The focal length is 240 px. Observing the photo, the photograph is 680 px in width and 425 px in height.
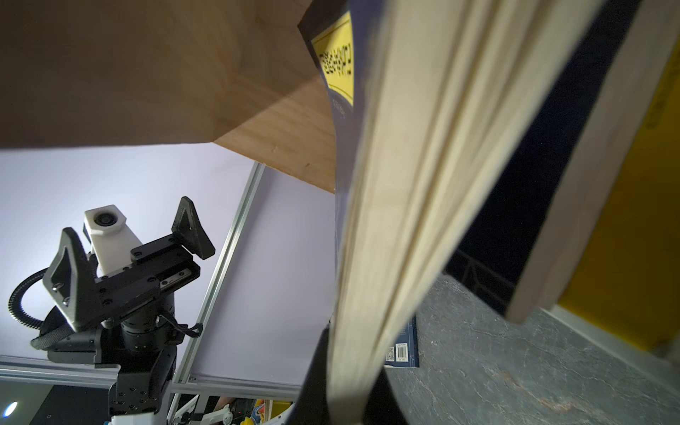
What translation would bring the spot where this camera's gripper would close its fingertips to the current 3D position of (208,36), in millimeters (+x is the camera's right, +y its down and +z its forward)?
(-76, -140, 41)

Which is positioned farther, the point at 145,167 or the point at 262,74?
the point at 145,167

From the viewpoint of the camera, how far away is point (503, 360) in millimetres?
326

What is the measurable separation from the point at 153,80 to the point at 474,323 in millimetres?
460

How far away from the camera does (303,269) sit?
2.383ft

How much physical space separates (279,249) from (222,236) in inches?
6.12

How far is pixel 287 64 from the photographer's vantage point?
8.59 inches

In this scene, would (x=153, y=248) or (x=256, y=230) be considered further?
(x=256, y=230)

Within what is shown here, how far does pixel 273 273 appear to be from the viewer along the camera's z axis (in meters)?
0.705

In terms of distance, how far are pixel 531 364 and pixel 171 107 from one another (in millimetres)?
439

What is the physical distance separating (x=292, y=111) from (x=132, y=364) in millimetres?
371

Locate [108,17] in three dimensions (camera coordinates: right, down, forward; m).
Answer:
(-0.072, -0.054, 0.073)

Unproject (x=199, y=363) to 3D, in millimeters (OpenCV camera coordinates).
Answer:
(-422, 437, 701)

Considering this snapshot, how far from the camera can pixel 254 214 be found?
65.6 cm

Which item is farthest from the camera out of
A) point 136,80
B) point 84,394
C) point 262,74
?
point 84,394

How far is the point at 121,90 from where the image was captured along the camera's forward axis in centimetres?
8.9

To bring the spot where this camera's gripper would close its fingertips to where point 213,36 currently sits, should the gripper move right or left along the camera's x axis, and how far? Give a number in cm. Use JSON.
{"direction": "left", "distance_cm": 7.6}

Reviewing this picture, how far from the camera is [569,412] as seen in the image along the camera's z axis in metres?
0.258

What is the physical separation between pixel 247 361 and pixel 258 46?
82.4cm

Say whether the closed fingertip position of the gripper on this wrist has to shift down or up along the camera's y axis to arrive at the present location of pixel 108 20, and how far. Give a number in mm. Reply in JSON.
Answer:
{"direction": "up", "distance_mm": 103}

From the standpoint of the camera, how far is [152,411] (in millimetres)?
327

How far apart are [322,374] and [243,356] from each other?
0.830 metres

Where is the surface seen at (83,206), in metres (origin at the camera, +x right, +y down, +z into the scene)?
(-0.595, 0.004, 0.545)

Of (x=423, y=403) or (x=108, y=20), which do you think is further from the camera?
(x=423, y=403)

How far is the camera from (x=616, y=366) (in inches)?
9.41

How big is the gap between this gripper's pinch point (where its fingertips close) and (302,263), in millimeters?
649

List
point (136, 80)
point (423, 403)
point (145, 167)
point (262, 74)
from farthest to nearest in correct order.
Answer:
point (145, 167) → point (423, 403) → point (262, 74) → point (136, 80)
